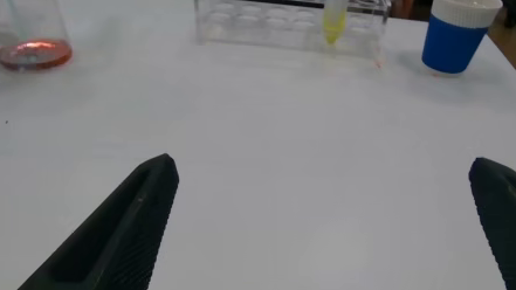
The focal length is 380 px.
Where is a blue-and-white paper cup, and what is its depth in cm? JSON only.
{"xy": [466, 9], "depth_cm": 42.1}
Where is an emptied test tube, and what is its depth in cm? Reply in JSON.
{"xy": [336, 7], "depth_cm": 45.8}
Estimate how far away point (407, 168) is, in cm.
35.0
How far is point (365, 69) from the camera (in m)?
0.484
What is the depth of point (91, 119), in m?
0.360
